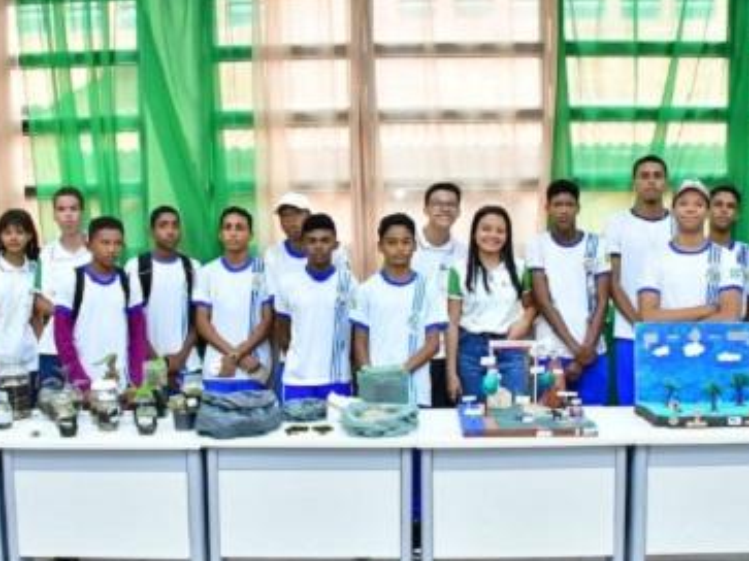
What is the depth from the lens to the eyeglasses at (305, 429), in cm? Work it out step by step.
Edges: (284, 428), (333, 428)
Real size across the line of sight ≈ 17.6 cm
Size in pixels = 333 - 284 = 49 px
Focal length ≈ 830 px
Depth = focal length × real size / size in pixels = 830 × 17.6 / 49 = 298.1 cm
